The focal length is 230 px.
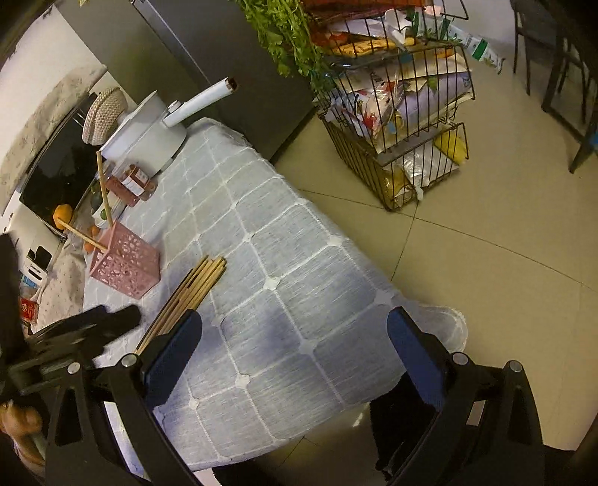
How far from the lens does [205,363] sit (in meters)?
0.202

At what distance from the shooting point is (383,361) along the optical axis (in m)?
0.148

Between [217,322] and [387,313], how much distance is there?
165mm

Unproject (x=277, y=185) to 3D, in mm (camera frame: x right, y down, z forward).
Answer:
(-22, -79, 286)

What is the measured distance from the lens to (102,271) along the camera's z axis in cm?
23.9

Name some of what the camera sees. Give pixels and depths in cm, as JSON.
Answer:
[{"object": "pink perforated plastic basket", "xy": [127, 267], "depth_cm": 25.8}, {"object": "checked tablecloth", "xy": [284, 239], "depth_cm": 23.7}]

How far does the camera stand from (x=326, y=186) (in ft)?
2.246

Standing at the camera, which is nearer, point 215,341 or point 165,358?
point 165,358

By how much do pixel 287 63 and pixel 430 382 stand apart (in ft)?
1.280

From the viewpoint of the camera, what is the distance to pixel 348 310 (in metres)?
0.177

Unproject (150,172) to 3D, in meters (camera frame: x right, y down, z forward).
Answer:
(-0.368, -0.192, 0.483)

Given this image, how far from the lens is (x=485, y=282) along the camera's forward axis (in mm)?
387

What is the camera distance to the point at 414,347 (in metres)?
0.076

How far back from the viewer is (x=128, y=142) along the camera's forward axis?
0.395m

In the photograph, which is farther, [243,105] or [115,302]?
[243,105]

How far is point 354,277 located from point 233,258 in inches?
5.41

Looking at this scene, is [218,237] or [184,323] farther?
[218,237]

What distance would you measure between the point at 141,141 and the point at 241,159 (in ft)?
0.988
